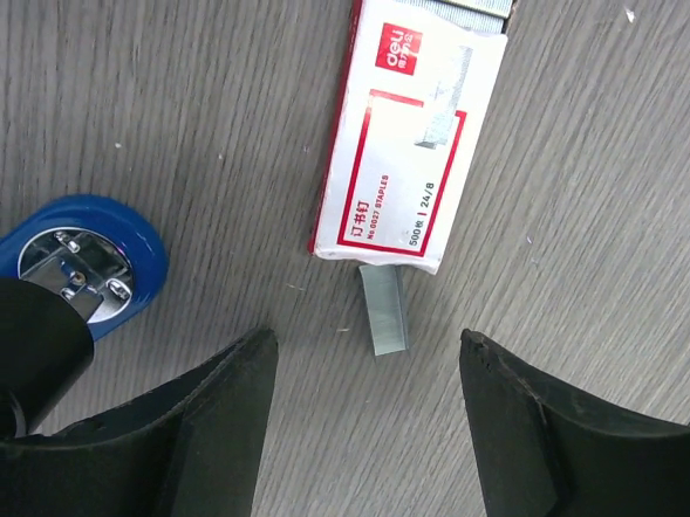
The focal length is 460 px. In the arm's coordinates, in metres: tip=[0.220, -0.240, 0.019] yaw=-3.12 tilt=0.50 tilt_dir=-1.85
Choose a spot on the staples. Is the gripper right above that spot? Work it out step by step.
Staples: at (386, 307)
Going straight down, the gripper lands at: (361, 326)
Gap right in the picture ≈ 0.008 m
Gap up in the picture ≈ 0.008 m
Picture right, in the arm's axes = (cos(yaw), sin(yaw)) = (cos(-3.12), sin(-3.12)) = (-1.000, -0.022)
Picture up, in the arm's axes = (-sin(yaw), cos(yaw)) = (0.022, -1.000)
Move = gap right × picture right + gap up × picture up = 0.008 × (-1.000, -0.022) + 0.008 × (0.022, -1.000) = (-0.008, -0.008) m
Goal = tip + move = (0.220, -0.240) + (-0.008, -0.008) = (0.212, -0.248) m
Distance to move = √((-0.008)² + (-0.008)²) = 0.011 m
Lined up (within 0.02 m)? 0.011 < 0.02, so yes
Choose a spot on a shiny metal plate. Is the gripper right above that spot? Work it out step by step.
Shiny metal plate: at (82, 261)
Going straight down, the gripper lands at: (361, 326)
Gap right in the picture ≈ -0.076 m
Gap up in the picture ≈ 0.034 m
Picture right, in the arm's axes = (cos(yaw), sin(yaw)) = (cos(-3.12), sin(-3.12)) = (-1.000, -0.022)
Picture up, in the arm's axes = (-sin(yaw), cos(yaw)) = (0.022, -1.000)
Move = gap right × picture right + gap up × picture up = -0.076 × (-1.000, -0.022) + 0.034 × (0.022, -1.000) = (0.077, -0.032) m
Goal = tip + move = (0.220, -0.240) + (0.077, -0.032) = (0.297, -0.272) m
Distance to move = √(0.077² + (-0.032)²) = 0.083 m
Lined up (within 0.02 m)? 0.083 ≥ 0.02, so no
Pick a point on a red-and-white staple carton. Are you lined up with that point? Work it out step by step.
Red-and-white staple carton: at (409, 140)
Going straight down, the gripper lands at: (361, 326)
Gap right in the picture ≈ 0.010 m
Gap up in the picture ≈ 0.063 m
Picture right, in the arm's axes = (cos(yaw), sin(yaw)) = (cos(-3.12), sin(-3.12)) = (-1.000, -0.022)
Picture up, in the arm's axes = (-sin(yaw), cos(yaw)) = (0.022, -1.000)
Move = gap right × picture right + gap up × picture up = 0.010 × (-1.000, -0.022) + 0.063 × (0.022, -1.000) = (-0.009, -0.063) m
Goal = tip + move = (0.220, -0.240) + (-0.009, -0.063) = (0.211, -0.303) m
Distance to move = √((-0.009)² + (-0.063)²) = 0.064 m
Lined up (within 0.02 m)? 0.064 ≥ 0.02, so no
